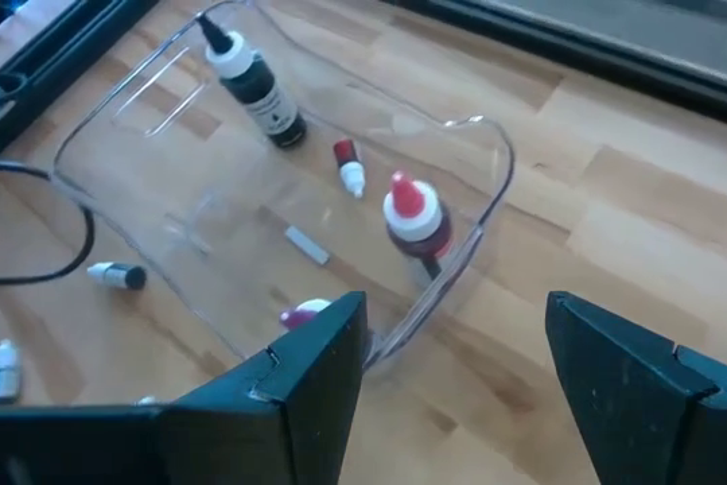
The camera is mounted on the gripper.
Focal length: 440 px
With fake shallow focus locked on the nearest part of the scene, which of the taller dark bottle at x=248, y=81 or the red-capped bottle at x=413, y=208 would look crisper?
the red-capped bottle
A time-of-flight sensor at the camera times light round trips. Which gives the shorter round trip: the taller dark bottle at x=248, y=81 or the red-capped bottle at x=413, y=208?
the red-capped bottle
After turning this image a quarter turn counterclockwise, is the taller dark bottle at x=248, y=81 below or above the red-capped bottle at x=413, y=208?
below
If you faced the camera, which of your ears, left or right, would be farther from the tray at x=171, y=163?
left
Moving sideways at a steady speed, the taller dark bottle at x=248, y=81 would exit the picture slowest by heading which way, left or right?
right
